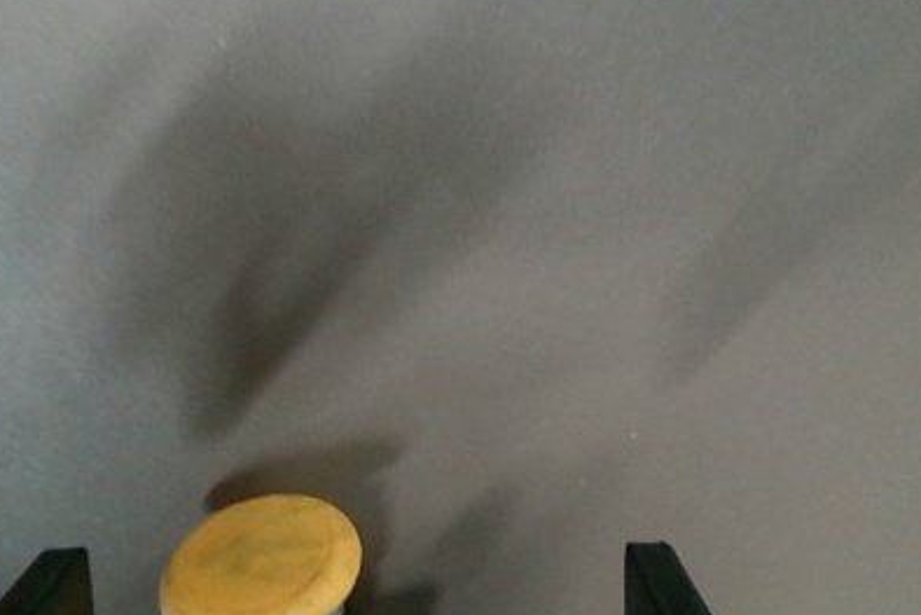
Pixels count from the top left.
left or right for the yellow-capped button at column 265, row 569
left

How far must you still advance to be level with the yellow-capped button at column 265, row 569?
8 millimetres

